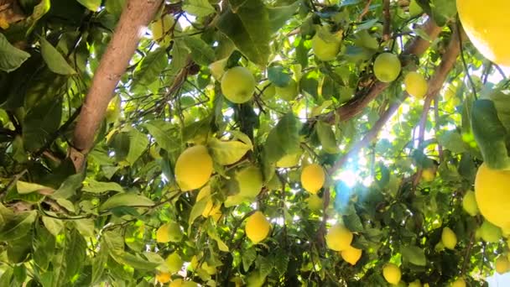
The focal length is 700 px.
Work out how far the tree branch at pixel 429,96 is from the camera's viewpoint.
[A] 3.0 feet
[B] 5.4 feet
B

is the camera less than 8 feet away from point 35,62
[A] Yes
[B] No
A

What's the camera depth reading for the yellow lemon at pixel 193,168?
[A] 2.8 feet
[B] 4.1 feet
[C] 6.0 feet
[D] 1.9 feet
B

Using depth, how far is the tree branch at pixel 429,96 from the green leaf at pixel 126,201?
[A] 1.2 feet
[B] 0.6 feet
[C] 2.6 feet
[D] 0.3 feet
C

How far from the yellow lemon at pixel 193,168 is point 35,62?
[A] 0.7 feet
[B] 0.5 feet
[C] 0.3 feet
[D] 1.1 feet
D

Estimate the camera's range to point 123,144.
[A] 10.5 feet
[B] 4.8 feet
B

